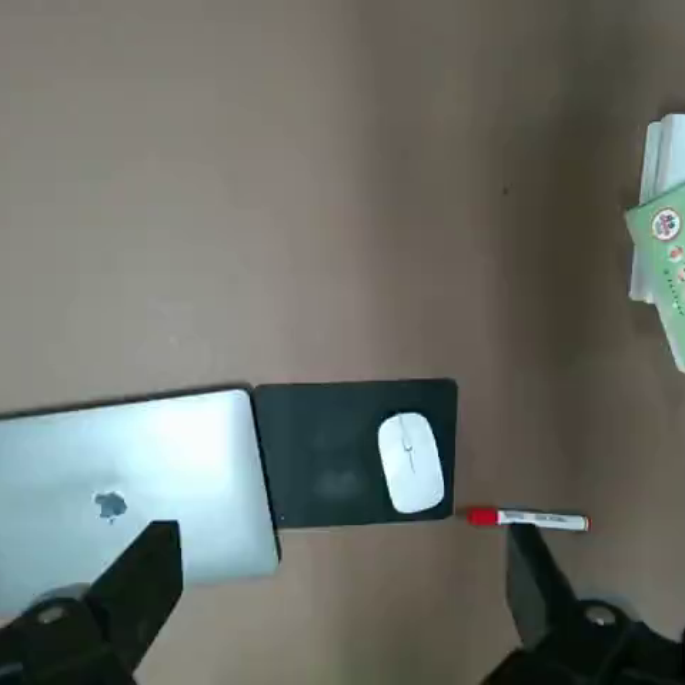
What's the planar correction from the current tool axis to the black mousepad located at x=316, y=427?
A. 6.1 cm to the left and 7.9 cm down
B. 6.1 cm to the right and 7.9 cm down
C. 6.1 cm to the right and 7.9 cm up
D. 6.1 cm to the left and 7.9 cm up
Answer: A. 6.1 cm to the left and 7.9 cm down
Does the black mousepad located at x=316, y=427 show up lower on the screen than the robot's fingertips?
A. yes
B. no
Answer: B. no
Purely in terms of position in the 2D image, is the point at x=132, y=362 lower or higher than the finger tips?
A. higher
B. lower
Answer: A. higher
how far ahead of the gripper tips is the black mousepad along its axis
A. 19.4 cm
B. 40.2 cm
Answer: B. 40.2 cm
